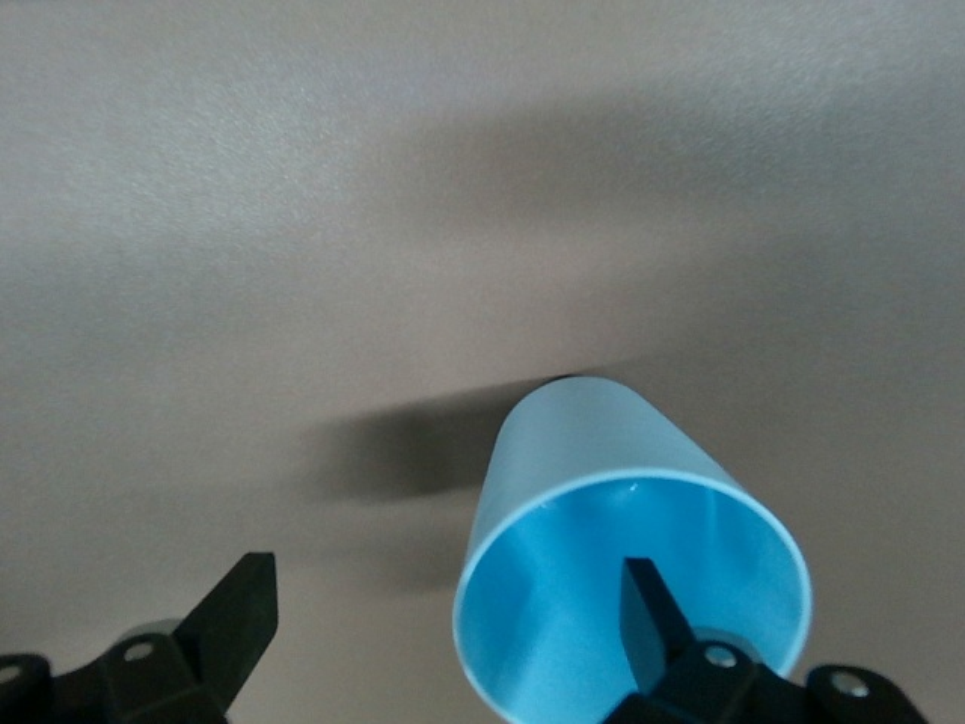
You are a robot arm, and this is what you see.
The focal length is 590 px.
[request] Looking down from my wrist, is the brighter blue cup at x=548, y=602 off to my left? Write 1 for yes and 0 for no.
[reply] 0
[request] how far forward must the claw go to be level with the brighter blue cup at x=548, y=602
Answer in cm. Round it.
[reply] 1
